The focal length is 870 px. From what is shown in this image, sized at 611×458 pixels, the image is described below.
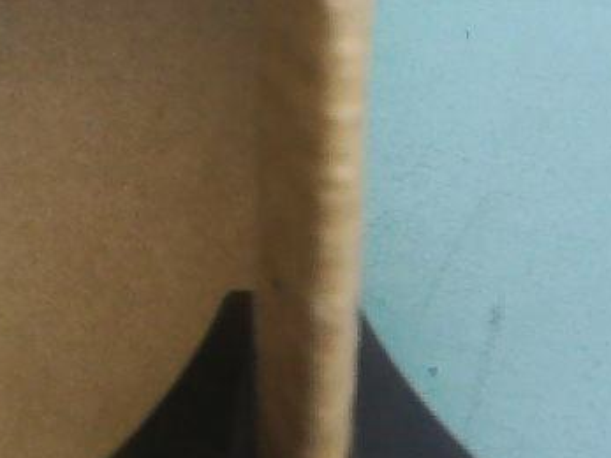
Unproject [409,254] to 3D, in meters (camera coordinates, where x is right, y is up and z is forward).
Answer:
(0.050, -0.012, 0.423)

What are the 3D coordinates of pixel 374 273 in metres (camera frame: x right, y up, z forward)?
(0.033, -0.021, 0.422)

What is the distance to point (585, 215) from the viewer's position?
1.382 ft

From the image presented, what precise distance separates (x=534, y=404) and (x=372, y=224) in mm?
107

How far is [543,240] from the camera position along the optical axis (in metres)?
0.420

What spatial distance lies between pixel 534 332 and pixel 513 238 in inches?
1.72

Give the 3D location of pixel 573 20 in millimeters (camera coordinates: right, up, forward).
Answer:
(137, 107, 443)

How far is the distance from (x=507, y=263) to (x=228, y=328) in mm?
329

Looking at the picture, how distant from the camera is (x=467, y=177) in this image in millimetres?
429

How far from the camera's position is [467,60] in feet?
1.453

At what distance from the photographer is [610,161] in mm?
426

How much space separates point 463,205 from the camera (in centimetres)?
42.6

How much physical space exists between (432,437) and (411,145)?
0.358 m

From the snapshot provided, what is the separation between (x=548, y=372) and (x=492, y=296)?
0.040m

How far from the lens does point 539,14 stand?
0.445 m

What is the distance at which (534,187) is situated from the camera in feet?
1.397

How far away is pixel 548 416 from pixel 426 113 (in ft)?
0.496

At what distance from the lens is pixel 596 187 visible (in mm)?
424
